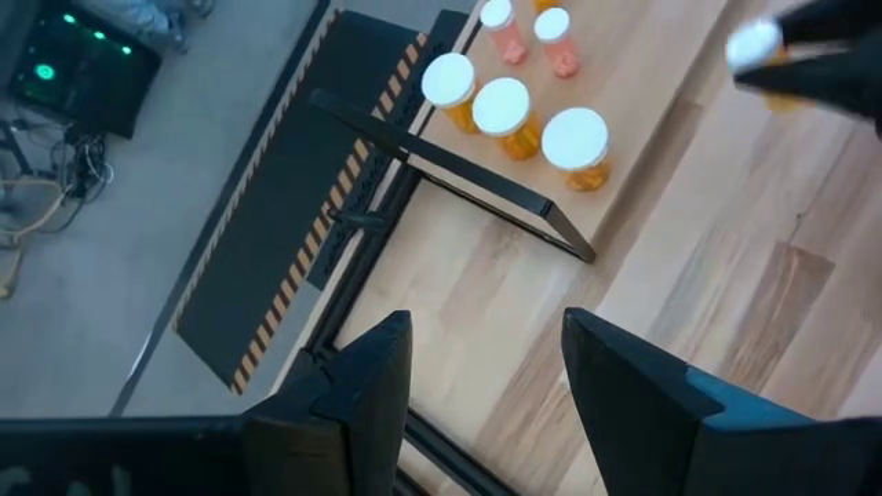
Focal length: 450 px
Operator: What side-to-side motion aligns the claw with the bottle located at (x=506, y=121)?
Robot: Probably 3.5 cm right.
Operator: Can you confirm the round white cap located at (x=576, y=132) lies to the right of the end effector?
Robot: Yes.
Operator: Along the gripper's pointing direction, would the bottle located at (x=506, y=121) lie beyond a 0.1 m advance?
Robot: Yes.
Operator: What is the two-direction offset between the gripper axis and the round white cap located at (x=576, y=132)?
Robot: You'd move 8.1 cm right and 2.8 cm up.
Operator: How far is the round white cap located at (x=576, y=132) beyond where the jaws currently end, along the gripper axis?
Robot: Roughly 22.5 cm.
